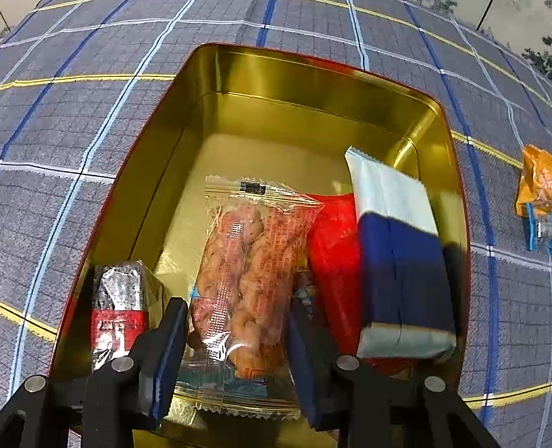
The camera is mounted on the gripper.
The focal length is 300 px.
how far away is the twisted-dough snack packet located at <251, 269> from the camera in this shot 118 millimetres
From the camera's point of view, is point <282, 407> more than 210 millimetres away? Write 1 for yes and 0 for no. 0
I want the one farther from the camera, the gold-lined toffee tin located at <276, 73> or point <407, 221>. The gold-lined toffee tin located at <276, 73>
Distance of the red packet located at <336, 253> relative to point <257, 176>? 77 millimetres
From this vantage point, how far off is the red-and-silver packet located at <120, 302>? 115 millimetres
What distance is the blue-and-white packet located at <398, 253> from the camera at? 137 millimetres
